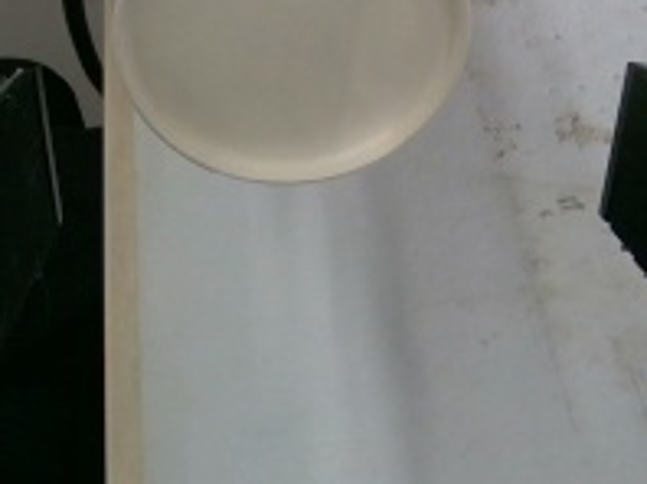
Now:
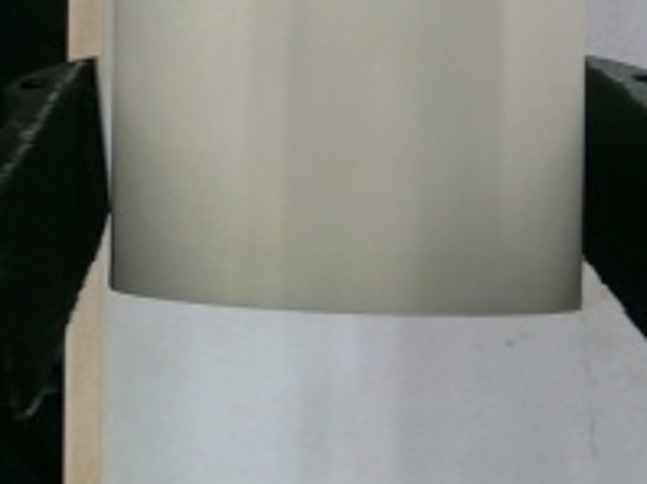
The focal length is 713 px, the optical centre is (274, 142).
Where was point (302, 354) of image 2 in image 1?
[312, 376]
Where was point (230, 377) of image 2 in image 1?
[252, 405]
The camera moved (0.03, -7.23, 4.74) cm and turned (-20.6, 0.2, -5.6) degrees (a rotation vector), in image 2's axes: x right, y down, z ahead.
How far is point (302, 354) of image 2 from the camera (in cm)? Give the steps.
Same point in image 1: (312, 376)
Lens distortion: small
Corrected for the turn = (312, 376) rotated by (20.6, -0.2, 5.6) degrees = (298, 114)
Parallax in y = 114 - 354 = -240 px
Pixels from centre = 114 - 142 = -28 px
Depth = (focal length · move down - pixels from centre · move ahead) / parallax = (713 · (-7.23) - (-28) · 4.74) / (-240) = (-5154.99 - (-132.72)) / (-240) = -5022.27 / (-240) = 20.9 cm
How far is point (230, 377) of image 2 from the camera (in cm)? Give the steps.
Same point in image 1: (252, 405)
Lens distortion: small
Corrected for the turn = (252, 405) rotated by (20.6, -0.2, 5.6) degrees = (239, 135)
Parallax in y = 135 - 377 = -242 px
Pixels from centre = 135 - 142 = -7 px
Depth = (focal length · move down - pixels from centre · move ahead) / parallax = (713 · (-7.23) - (-7) · 4.74) / (-242) = (-5154.99 - (-33.18)) / (-242) = -5121.81 / (-242) = 21.2 cm
